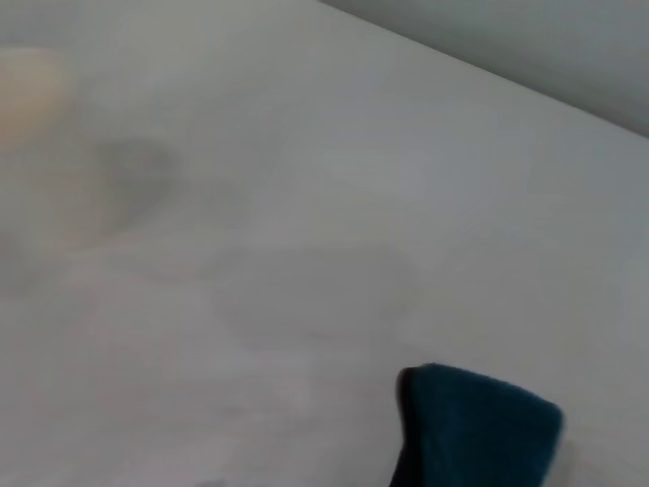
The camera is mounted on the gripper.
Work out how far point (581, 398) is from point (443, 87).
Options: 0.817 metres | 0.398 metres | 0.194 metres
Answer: 0.194 metres
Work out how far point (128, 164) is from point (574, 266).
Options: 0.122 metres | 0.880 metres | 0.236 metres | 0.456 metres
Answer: 0.236 metres
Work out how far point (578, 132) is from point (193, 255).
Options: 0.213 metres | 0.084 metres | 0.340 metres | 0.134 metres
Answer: 0.213 metres
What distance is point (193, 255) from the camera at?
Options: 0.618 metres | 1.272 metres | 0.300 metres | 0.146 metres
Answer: 0.300 metres
